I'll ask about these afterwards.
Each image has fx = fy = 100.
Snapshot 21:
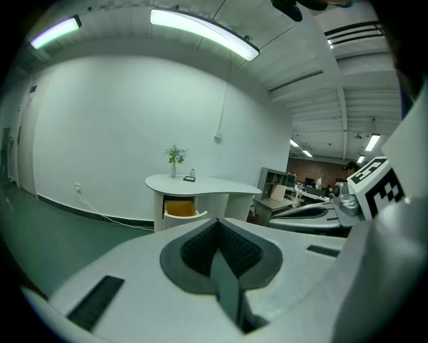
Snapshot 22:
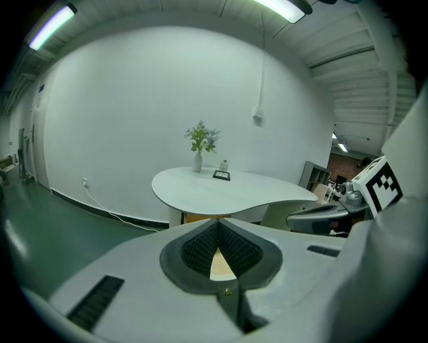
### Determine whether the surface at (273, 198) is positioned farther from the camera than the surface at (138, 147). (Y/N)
N

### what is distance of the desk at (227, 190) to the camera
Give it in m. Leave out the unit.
0.49

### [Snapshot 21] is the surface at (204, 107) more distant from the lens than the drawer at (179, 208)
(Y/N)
Y

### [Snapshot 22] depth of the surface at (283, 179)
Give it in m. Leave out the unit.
1.14

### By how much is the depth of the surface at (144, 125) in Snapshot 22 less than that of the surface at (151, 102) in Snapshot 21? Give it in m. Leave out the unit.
0.22

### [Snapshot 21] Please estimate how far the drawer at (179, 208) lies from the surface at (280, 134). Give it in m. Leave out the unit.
2.31

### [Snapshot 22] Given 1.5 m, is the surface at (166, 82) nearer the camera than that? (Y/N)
Y

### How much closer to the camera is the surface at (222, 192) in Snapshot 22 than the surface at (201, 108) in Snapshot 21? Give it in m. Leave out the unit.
0.68

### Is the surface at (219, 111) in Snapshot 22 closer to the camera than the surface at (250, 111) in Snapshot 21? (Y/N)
Y

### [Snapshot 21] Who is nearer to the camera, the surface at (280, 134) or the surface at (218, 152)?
surface at (218, 152)

